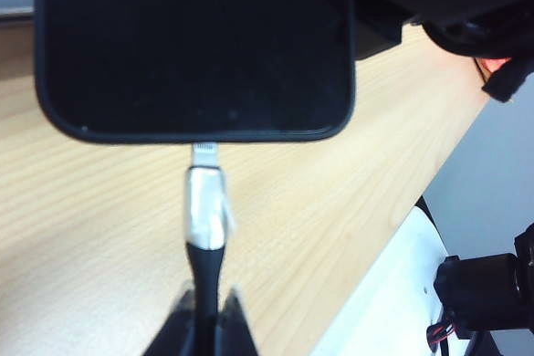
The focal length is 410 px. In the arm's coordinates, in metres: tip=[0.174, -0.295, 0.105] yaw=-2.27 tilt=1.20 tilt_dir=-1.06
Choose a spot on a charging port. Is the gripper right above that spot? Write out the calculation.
Charging port: at (204, 140)
Going straight down, the gripper lands at: (64, 331)
Offset right in the image: about -0.017 m, ignoring height (the point only appears right of the landing spot because of the viewpoint)
Offset up in the image: about 0.029 m
Image right, in the arm's axes = (cos(yaw), sin(yaw)) = (cos(-2.27), sin(-2.27)) = (-0.644, -0.765)
Image up, in the arm's axes = (-sin(yaw), cos(yaw)) = (0.765, -0.644)
Move = offset right * image right + offset up * image up = -0.017 * (-0.644, -0.765) + 0.029 * (0.765, -0.644) = (0.033, -0.006) m
Goal = tip + move = (0.174, -0.295) + (0.033, -0.006) = (0.207, -0.301) m
Length of the move = sqrt(0.033^2 + (-0.006)^2) = 0.034 m
Lined up (within 0.02 m)? 0.034 >= 0.02, so no
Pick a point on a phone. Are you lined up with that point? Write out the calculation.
Phone: at (197, 27)
Going straight down, the gripper lands at: (64, 331)
Offset right in the image: about -0.027 m, ignoring height (the point only appears right of the landing spot because of the viewpoint)
Offset up in the image: about 0.049 m
Image right, in the arm's axes = (cos(yaw), sin(yaw)) = (cos(-2.27), sin(-2.27)) = (-0.644, -0.765)
Image up, in the arm's axes = (-sin(yaw), cos(yaw)) = (0.765, -0.644)
Move = offset right * image right + offset up * image up = -0.027 * (-0.644, -0.765) + 0.049 * (0.765, -0.644) = (0.055, -0.011) m
Goal = tip + move = (0.174, -0.295) + (0.055, -0.011) = (0.229, -0.306) m
Length of the move = sqrt(0.055^2 + (-0.011)^2) = 0.056 m
Lined up (within 0.02 m)? 0.056 >= 0.02, so no
